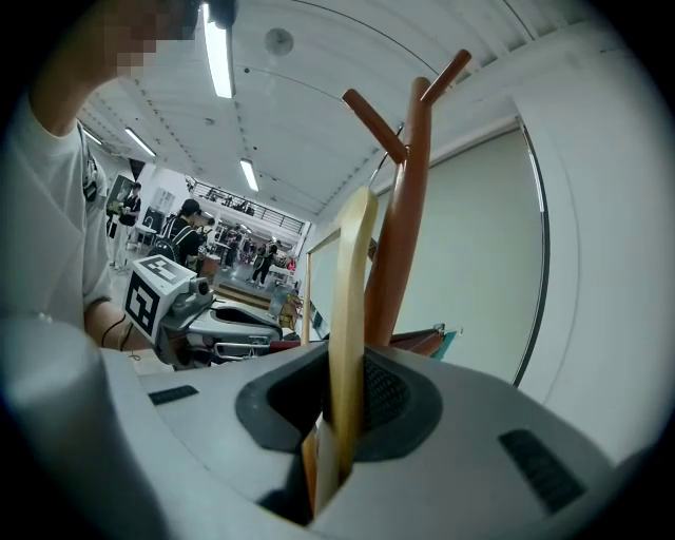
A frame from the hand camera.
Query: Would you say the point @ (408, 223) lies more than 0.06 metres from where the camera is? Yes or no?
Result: yes
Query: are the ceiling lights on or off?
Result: the ceiling lights are on.
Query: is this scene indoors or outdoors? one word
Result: indoors
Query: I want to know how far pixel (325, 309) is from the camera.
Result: ~2.38 metres
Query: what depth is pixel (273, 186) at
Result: ~3.39 metres
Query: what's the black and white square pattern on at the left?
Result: it's on the boxy end of a grey device next to the person in the white shirt.
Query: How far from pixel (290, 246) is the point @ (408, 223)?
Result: ~5.88 metres
